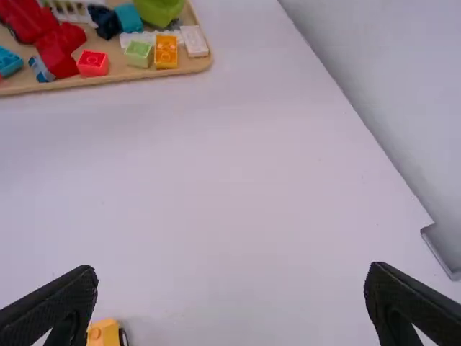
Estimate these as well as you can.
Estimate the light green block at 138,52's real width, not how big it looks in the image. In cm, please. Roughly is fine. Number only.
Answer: 4
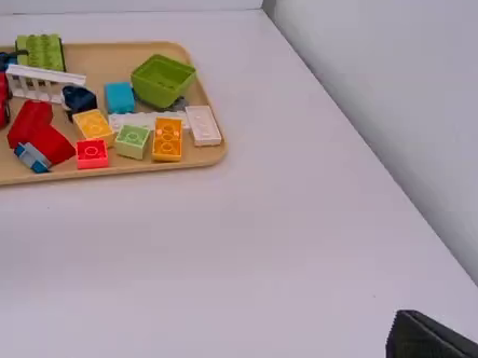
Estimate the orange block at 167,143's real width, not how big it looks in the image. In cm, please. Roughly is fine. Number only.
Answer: 3
